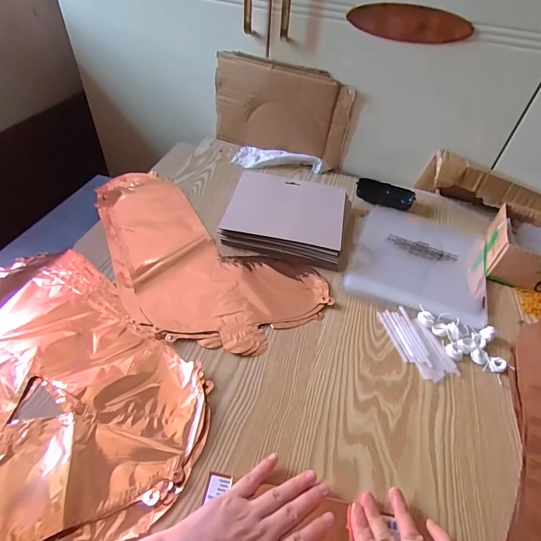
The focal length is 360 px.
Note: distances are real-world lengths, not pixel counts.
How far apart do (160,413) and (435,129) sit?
67.5 cm

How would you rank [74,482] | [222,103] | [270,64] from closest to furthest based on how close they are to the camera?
[74,482]
[270,64]
[222,103]

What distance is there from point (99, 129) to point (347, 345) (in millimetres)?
934

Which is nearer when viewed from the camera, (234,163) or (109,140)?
(234,163)

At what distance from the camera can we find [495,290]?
58.2 cm

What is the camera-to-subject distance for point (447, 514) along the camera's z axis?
35.1 cm

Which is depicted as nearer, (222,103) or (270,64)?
(270,64)

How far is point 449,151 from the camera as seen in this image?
0.699 m

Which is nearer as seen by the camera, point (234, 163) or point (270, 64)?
point (270, 64)

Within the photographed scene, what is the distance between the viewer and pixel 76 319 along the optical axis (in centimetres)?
47.4

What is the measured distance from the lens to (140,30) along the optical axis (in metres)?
0.960

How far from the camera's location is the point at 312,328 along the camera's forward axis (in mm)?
493

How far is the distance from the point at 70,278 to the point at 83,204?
0.223 meters

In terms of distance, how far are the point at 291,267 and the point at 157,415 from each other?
284mm

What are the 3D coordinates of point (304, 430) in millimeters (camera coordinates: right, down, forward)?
(37, 178, 397)

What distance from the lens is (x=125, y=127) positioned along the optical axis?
3.469 ft

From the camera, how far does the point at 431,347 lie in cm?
47.8

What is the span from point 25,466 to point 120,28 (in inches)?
39.73

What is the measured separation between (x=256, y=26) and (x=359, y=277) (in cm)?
49.4

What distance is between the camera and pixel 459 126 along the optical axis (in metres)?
0.671

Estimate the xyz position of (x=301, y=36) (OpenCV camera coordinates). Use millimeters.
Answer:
(55, -419, 641)

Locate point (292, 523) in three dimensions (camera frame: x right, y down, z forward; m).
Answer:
(0.020, 0.228, 0.323)

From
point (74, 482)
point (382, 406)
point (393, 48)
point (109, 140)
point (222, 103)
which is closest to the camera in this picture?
point (74, 482)
